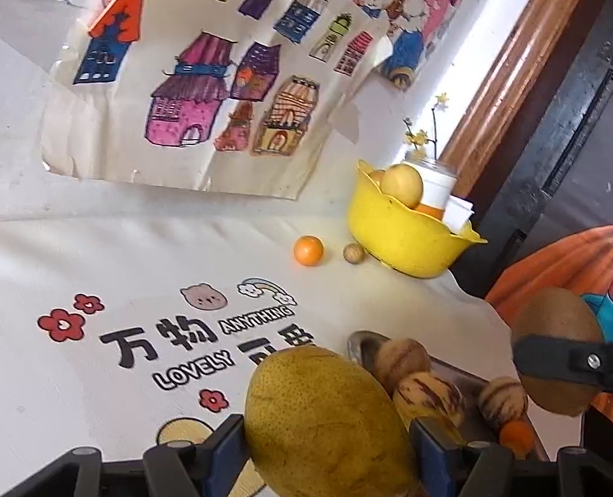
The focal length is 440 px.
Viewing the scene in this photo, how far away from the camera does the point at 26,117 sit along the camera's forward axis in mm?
273

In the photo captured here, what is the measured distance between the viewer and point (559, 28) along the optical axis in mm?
578

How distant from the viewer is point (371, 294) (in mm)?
504

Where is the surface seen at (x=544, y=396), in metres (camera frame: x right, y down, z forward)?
(0.116, 0.068, 0.180)

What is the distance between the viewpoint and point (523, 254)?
849 millimetres

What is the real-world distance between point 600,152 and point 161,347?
34.87 inches

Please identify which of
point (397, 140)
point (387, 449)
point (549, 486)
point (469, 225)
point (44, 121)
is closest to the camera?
point (549, 486)

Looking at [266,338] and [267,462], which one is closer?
[267,462]

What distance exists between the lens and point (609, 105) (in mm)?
718

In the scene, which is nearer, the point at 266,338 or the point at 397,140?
the point at 266,338

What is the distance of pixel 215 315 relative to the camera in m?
0.327

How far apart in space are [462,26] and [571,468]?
0.743 meters

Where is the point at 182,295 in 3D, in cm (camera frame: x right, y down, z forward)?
(-9.7, 3.5, 33.1)

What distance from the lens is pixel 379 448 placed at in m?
0.111

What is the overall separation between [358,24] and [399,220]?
0.839 feet

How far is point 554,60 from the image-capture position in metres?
0.693

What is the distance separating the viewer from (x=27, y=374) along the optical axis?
0.637 feet

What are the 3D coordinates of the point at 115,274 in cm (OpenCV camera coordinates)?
(-14.6, 1.6, 31.2)

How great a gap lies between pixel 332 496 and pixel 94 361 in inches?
7.04

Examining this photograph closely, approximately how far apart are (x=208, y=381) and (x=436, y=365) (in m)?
0.232

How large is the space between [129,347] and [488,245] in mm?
814

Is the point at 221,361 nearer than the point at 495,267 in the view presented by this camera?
Yes

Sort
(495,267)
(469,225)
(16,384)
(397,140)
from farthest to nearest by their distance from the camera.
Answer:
(495,267)
(397,140)
(469,225)
(16,384)
